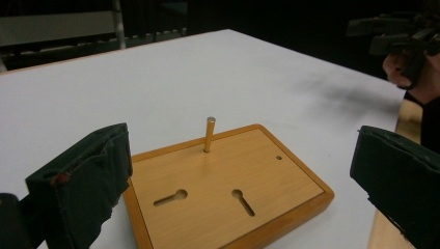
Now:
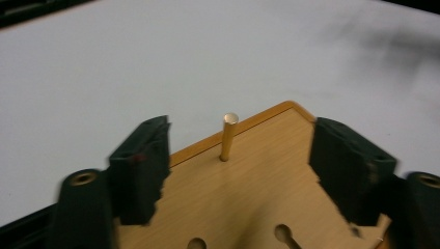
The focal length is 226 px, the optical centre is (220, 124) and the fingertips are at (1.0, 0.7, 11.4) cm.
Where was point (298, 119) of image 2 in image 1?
[261, 135]
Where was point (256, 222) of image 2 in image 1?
[221, 186]
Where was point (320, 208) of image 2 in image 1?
[265, 184]
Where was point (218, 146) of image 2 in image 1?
[203, 144]
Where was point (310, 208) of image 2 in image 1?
[258, 183]
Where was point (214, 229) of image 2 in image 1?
[193, 186]
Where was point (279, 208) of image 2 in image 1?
[238, 180]
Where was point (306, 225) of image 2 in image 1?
[253, 191]
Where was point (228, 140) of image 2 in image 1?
[209, 136]
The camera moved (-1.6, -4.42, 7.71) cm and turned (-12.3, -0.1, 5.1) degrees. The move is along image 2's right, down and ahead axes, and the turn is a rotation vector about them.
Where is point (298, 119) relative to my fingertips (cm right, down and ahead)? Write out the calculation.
Same point in image 1: (261, 135)
Lens distortion: small
Corrected for the turn = (261, 135) rotated by (12.3, 0.1, -5.1) degrees = (261, 82)
Parallax in x = 261 - 298 = -37 px
Pixels from centre = 261 - 220 = 41 px
Depth = (focal length · move right - pixels from centre · move ahead) / parallax = (226 · (-1.6) - 41 · 7.71) / (-37) = (-361.6 - 316.11) / (-37) = -677.71 / (-37) = 18.3 cm
Right of the camera = (x - centre x) · depth / focal length = (298 - 220) · 18.3 / 226 = 6.3 cm
Down from the camera = (y - centre y) · depth / focal length = (119 - 124) · 18.3 / 226 = -0.4 cm
Offset = (right, down, depth) - fingertips = (6.3, -0.4, 18.3) - (1.0, 0.7, 11.4) = (5.3, -1.1, 6.9) cm
Between the fingers? no
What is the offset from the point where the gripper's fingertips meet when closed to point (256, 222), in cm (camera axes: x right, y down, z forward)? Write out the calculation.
Same point in image 1: (221, 186)
Lens distortion: small
Corrected for the turn = (221, 186) rotated by (12.3, 0.1, -5.1) degrees = (225, 136)
Parallax in y = 136 - 222 = -86 px
Pixels from centre = 136 - 124 = 12 px
Depth = (focal length · move down - pixels from centre · move ahead) / parallax = (226 · (-4.42) - 12 · 7.71) / (-86) = (-998.92 - 92.52) / (-86) = -1091.44 / (-86) = 12.7 cm
Right of the camera = (x - centre x) · depth / focal length = (256 - 220) · 12.7 / 226 = 2.0 cm
Down from the camera = (y - centre y) · depth / focal length = (222 - 124) · 12.7 / 226 = 5.5 cm
Offset = (right, down, depth) - fingertips = (2.0, 5.5, 12.7) - (1.0, 0.7, 11.4) = (1.0, 4.8, 1.3) cm
Between the fingers? no
